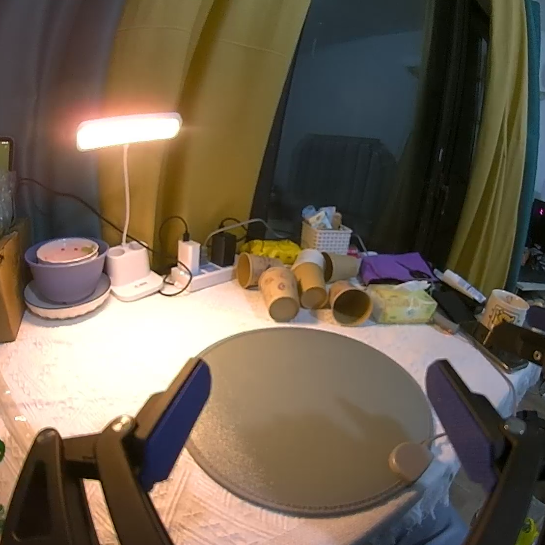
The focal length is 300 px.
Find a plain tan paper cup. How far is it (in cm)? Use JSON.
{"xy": [278, 286], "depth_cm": 51.0}
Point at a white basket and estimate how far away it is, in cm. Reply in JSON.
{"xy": [332, 241], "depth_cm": 71.3}
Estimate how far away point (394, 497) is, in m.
0.23
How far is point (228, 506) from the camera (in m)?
0.20
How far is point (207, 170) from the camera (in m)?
0.55
